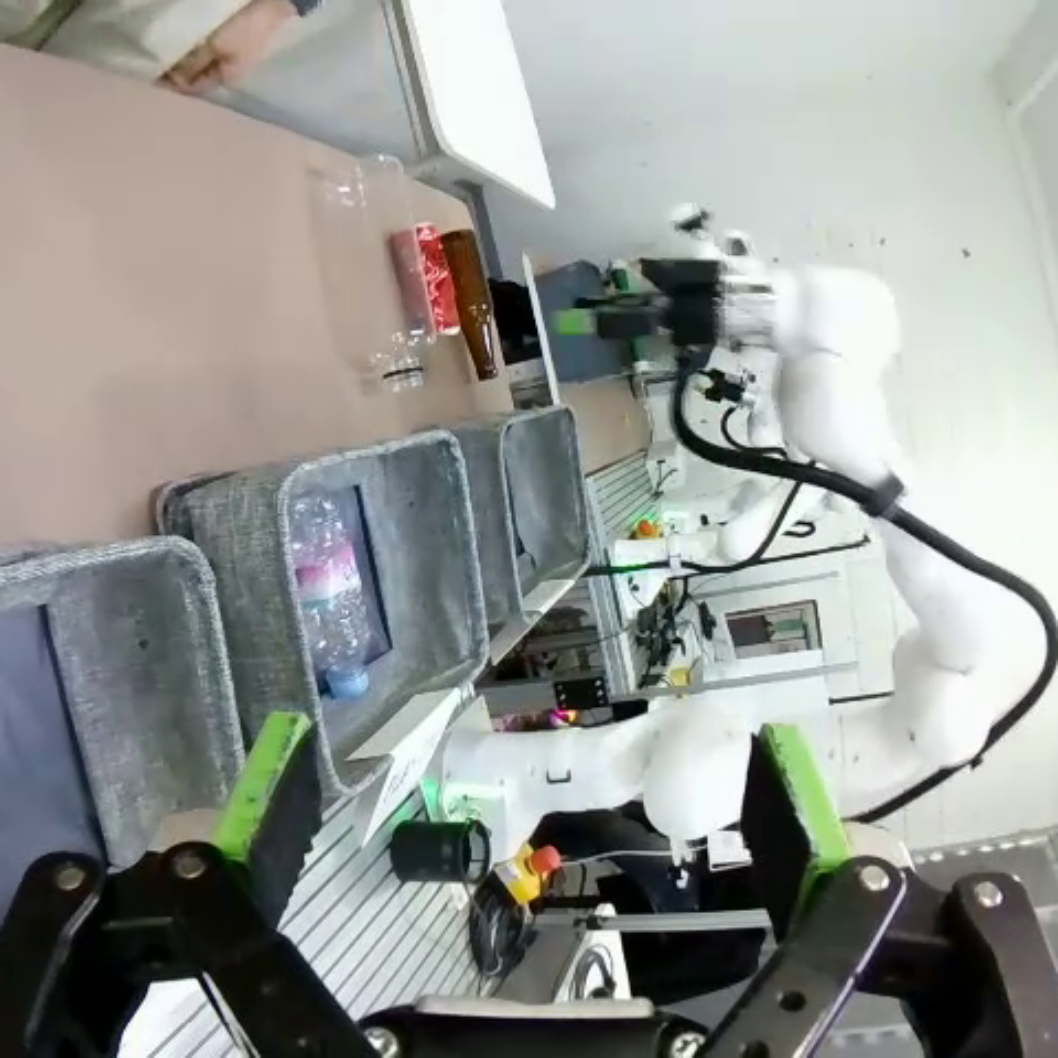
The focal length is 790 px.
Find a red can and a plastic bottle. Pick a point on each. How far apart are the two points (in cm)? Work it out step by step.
Red can: pixel (419, 258), depth ~ 87.8 cm
Plastic bottle: pixel (320, 549), depth ~ 65.0 cm
Difference across the image ~ 35.1 cm
Depth difference = 87.8 - 65.0 = 22.8 cm
Straight-line distance = sqrt(difference across the image**2 + depth difference**2) = sqrt(35.1**2 + 22.8**2) = 41.9 cm
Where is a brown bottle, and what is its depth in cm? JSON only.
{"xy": [463, 254], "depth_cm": 100.6}
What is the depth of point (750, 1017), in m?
0.074
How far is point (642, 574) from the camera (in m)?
2.128
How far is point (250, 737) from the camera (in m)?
0.481
